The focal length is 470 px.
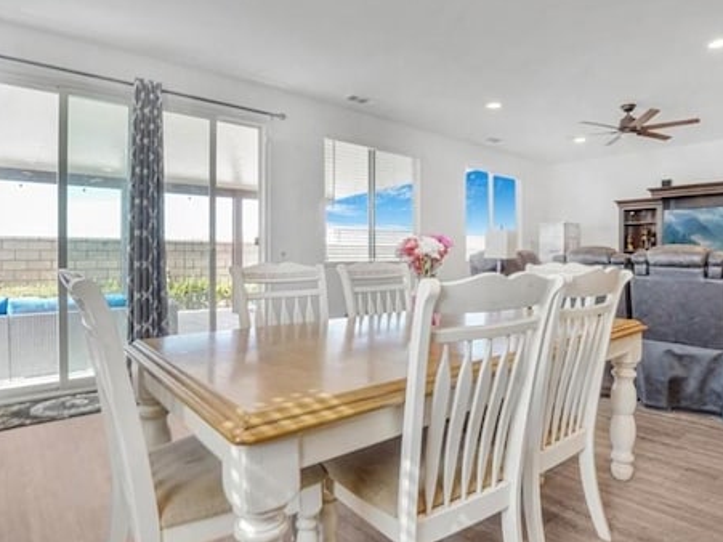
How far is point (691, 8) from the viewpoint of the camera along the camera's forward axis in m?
2.89

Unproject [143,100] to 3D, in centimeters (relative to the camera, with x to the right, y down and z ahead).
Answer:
(-164, -130, 381)

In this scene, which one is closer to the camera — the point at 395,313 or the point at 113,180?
the point at 395,313

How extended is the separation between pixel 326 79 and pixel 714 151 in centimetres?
555

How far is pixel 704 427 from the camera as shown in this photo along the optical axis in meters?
2.70

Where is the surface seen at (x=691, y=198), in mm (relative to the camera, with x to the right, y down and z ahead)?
(4575, -1010, 6120)

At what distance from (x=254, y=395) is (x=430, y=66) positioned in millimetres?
3670

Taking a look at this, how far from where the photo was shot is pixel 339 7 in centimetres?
311

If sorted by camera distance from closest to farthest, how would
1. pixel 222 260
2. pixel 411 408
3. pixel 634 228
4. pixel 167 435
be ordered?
1. pixel 411 408
2. pixel 167 435
3. pixel 222 260
4. pixel 634 228

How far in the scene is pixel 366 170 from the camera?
5421 mm

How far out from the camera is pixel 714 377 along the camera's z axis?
111 inches

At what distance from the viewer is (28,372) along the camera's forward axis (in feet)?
12.1

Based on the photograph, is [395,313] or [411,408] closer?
[411,408]

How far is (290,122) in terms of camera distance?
4.73m

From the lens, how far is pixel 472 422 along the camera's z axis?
3.72ft

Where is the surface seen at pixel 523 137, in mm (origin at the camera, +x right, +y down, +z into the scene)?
(2203, -1804, 6212)

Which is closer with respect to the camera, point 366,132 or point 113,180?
point 113,180

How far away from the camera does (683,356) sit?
293cm

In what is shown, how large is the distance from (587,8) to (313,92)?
2571mm

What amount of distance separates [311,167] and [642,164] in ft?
17.3

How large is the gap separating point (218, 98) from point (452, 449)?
13.2ft

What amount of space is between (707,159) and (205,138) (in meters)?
6.54

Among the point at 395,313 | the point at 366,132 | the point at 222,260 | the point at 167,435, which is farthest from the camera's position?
the point at 366,132
